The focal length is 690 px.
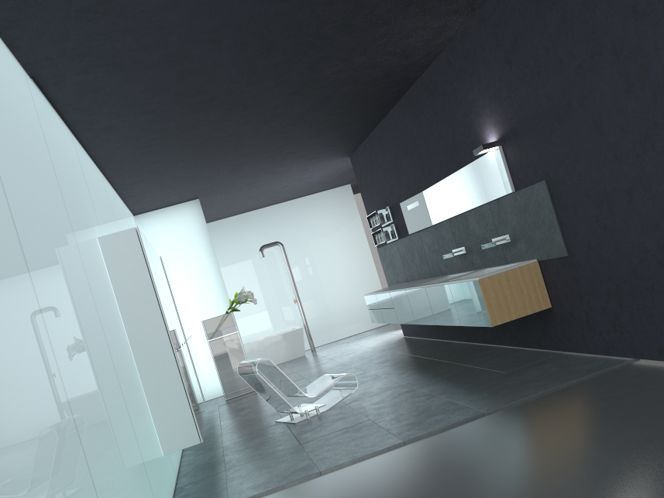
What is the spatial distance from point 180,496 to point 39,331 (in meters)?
3.48

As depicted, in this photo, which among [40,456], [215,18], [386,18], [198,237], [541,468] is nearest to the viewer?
[40,456]

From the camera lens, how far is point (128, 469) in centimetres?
457

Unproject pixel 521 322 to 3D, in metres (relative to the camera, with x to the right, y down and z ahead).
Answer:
(2.33, 0.90, 8.37)

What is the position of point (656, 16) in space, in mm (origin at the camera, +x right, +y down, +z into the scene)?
(2299, -1644, 4904)

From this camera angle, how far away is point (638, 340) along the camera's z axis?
613cm

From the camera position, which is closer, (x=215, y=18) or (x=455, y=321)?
(x=215, y=18)

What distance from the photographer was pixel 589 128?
19.7 ft

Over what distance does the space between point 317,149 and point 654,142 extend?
7.42 metres

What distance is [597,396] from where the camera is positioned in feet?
18.1

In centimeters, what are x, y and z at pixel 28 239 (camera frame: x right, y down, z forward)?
(-165, -5, 376)

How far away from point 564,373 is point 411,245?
533 cm

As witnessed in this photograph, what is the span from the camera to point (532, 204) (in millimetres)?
7282

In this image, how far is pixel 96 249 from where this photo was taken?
253 inches

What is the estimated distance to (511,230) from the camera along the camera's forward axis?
791 centimetres

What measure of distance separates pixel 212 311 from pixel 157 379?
21.5ft

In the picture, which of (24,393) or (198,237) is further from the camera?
(198,237)

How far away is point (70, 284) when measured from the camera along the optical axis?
457 centimetres

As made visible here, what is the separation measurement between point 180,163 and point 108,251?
3.64m

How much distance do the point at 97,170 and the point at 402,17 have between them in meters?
4.35

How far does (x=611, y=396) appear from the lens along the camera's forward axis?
5380 mm

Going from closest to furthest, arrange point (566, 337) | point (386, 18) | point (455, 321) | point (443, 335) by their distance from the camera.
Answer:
point (386, 18), point (566, 337), point (455, 321), point (443, 335)

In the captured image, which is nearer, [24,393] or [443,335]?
[24,393]
